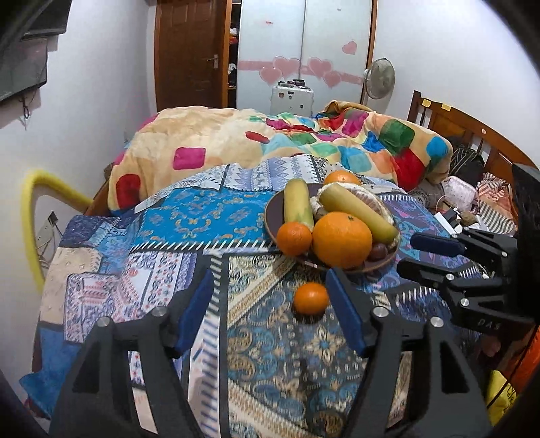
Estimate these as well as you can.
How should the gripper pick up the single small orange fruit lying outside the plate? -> Close the fingers gently around its middle and stop at light contact so the skin isn't bruised.
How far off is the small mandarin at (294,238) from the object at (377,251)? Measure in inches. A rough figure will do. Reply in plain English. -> A straight line from the object at (377,251) to the small mandarin at (294,238) would be 4 inches long.
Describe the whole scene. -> A surface covered with a patterned patchwork cloth holds a dark plate of mixed fruit, with one small orange fruit lying in front of it. Behind it is a bright multicoloured blanket, and further back are a brown door, a wardrobe decorated with pink hearts and a fan. Black gripper fingers reach in from the edges of the photo.
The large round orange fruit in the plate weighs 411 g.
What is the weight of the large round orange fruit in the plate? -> 411 g
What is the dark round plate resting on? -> A patterned patchwork cloth
